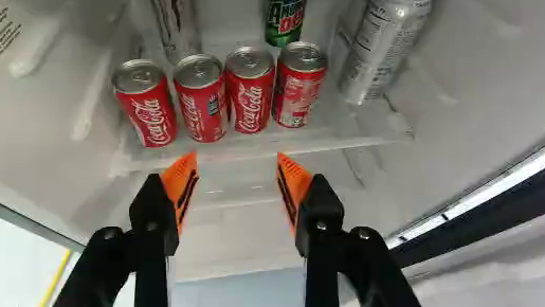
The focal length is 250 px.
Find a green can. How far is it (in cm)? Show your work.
Pixel: (287, 6)
Edge pixels: (264, 3), (305, 6)
Size in the image = sqrt((305 - 264)^2 + (6 - 3)^2) = 41 px
Real size ≈ 6.6 cm
Distance = focal length * real size / size in the image = 250 * 6.6 / 41 = 40.2 cm
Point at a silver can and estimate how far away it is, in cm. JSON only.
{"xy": [174, 15], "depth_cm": 36.0}
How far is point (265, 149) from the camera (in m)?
0.33
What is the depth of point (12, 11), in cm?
18.3
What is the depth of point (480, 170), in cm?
25.1
